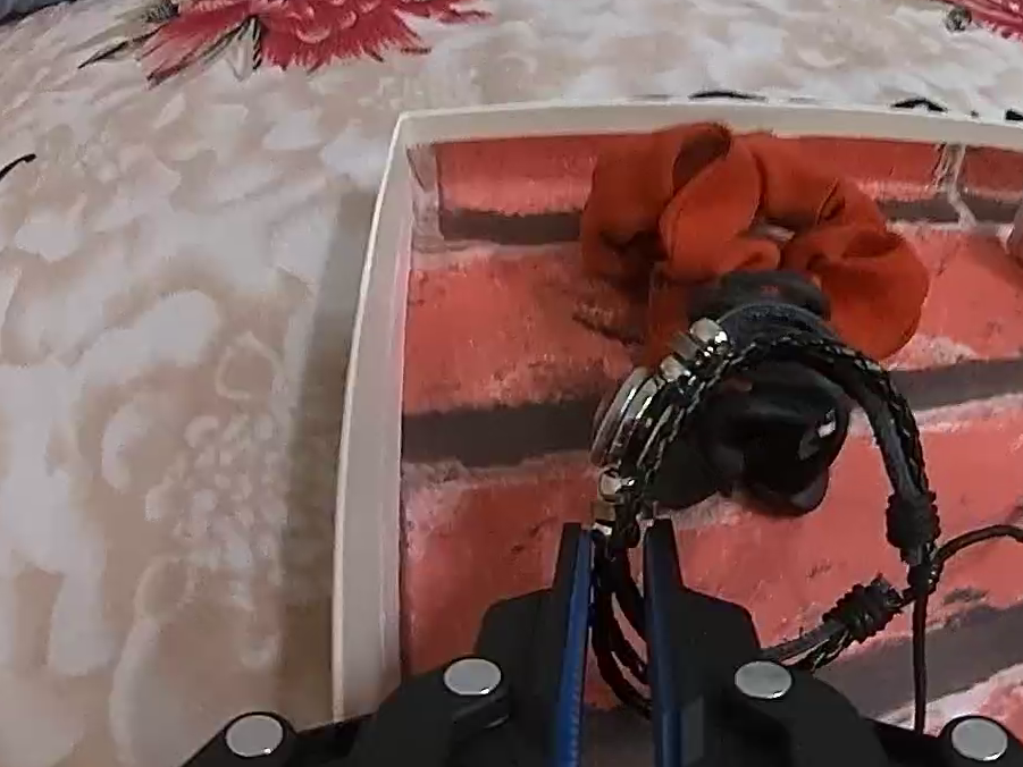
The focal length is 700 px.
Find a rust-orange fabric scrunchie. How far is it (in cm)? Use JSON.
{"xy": [681, 210], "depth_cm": 16.4}
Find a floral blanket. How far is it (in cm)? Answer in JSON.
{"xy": [32, 308], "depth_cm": 19.1}
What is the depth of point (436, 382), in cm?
17.9
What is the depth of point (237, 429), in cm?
16.1
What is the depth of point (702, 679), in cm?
7.7
